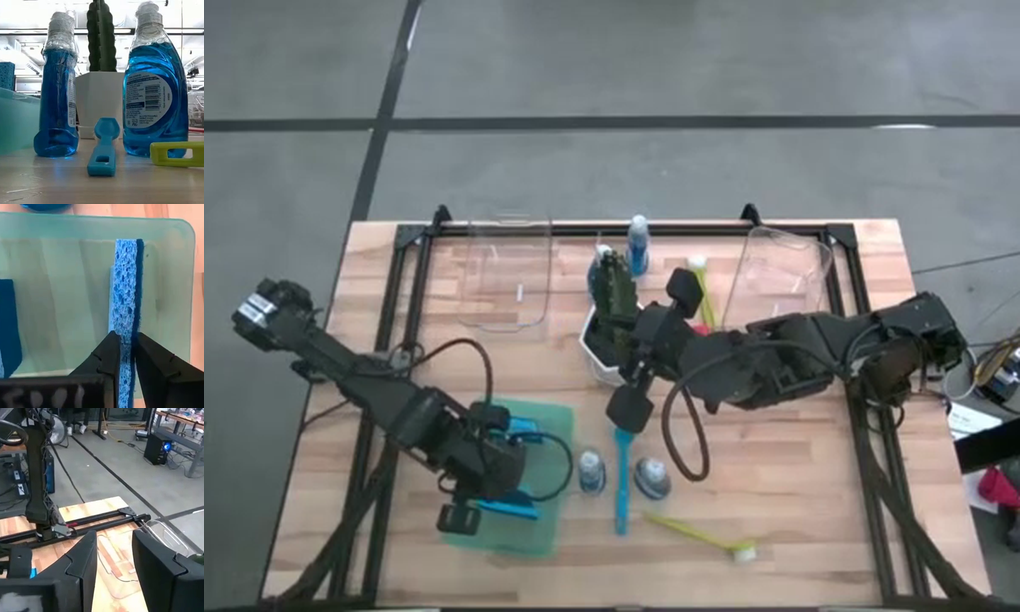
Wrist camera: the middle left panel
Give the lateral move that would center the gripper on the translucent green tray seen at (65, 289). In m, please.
left by 0.070
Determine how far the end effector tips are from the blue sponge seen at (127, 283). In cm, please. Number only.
3.3
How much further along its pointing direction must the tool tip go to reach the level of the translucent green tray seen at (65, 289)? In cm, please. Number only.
13.0
